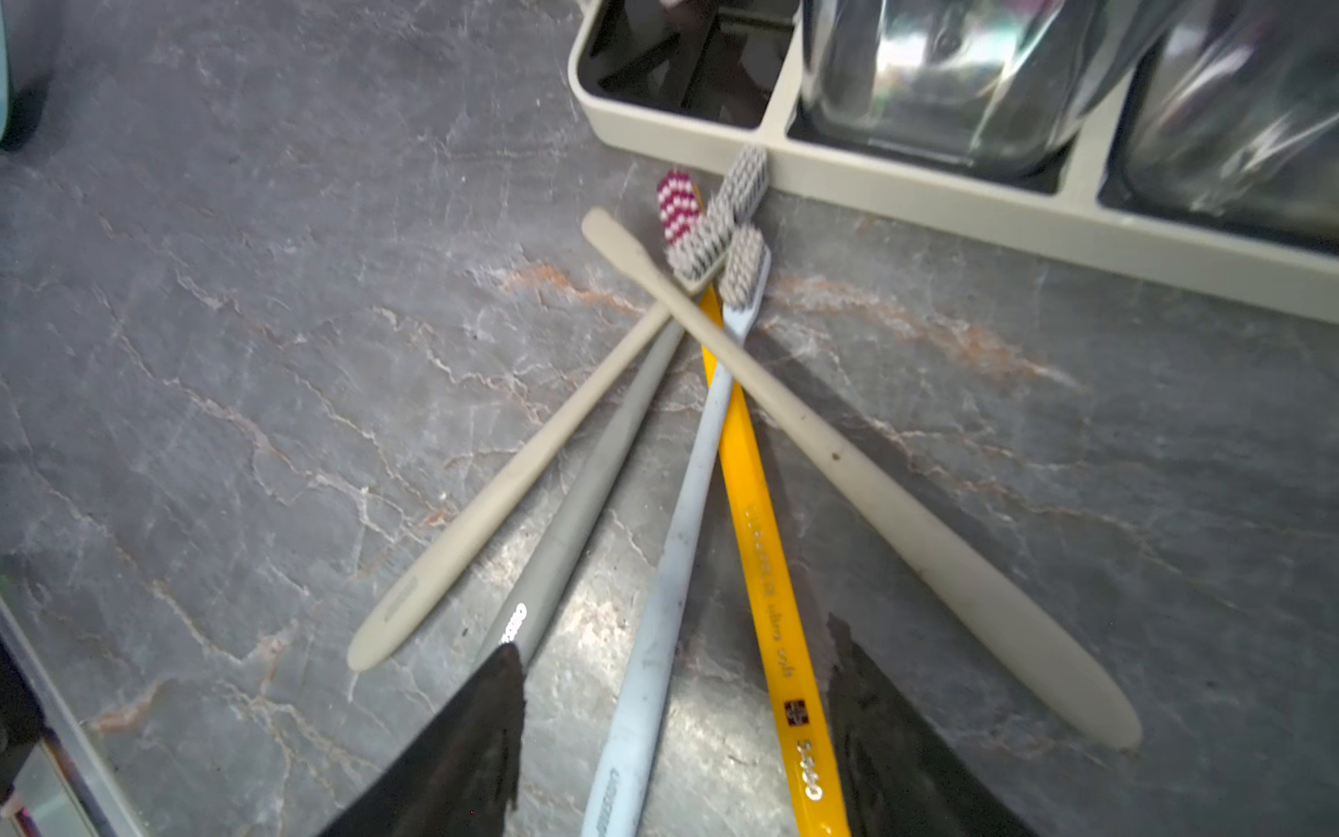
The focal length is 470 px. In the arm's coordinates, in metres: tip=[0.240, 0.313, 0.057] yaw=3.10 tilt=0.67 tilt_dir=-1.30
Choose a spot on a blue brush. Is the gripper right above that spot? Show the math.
Blue brush: at (674, 552)
Where the gripper would land: (710, 619)
Gap right in the image ≈ -0.009 m
Gap up in the image ≈ 0.019 m
Image right, in the arm's axes = (cos(yaw), sin(yaw)) = (cos(3.10), sin(3.10)) = (-0.999, 0.042)
Image up, in the arm's axes = (-sin(yaw), cos(yaw)) = (-0.042, -0.999)
Move = gap right * image right + gap up * image up = -0.009 * (-0.999, 0.042) + 0.019 * (-0.042, -0.999) = (0.008, -0.019) m
New position = tip + move = (0.240, 0.313) + (0.008, -0.019) = (0.248, 0.294) m
Length of the move = sqrt(0.008^2 + (-0.019)^2) = 0.021 m
Lined up (within 0.02 m)? 0.021 >= 0.02, so no
